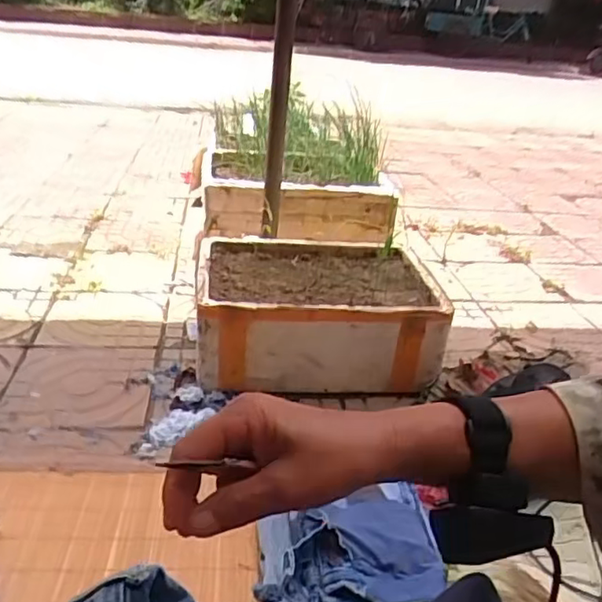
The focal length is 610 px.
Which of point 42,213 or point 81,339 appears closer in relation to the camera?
point 81,339

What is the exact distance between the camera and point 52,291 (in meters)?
1.713

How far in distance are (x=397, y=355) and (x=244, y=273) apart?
40.0 centimetres

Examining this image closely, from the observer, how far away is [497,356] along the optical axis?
147.2 cm

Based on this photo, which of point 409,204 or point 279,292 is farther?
point 409,204

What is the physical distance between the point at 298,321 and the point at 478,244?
1238 millimetres

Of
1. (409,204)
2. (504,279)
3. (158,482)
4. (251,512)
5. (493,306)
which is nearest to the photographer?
(251,512)

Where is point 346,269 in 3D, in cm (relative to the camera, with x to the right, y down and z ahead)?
(11.4, -8.1, 154.1)

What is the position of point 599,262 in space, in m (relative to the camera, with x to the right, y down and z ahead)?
(1.081, -0.138, 2.205)

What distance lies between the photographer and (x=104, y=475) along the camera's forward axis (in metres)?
1.066

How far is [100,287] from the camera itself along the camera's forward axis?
5.708 feet

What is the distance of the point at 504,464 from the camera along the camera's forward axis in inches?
13.94

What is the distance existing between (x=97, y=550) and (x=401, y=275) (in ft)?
3.036

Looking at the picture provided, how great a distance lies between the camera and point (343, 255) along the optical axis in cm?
159.6

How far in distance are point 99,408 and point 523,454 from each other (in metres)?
1.054

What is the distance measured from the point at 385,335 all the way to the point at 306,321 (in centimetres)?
17.3

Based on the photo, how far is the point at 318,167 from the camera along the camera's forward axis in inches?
73.27

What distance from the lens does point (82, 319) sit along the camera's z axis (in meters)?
1.564

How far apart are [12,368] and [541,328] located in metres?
1.361

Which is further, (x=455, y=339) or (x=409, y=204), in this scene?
(x=409, y=204)

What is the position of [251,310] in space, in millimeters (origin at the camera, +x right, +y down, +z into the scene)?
(-100, 18, 1240)

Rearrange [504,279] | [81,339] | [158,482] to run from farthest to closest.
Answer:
[504,279] → [81,339] → [158,482]

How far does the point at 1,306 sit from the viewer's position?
1607 millimetres
